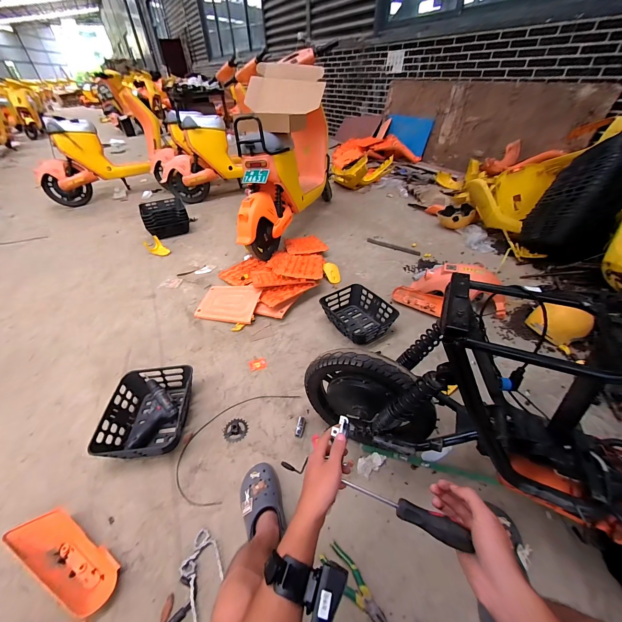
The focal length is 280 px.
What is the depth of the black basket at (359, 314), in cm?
136.6
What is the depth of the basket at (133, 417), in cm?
100.1
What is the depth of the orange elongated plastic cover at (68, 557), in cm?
71.8
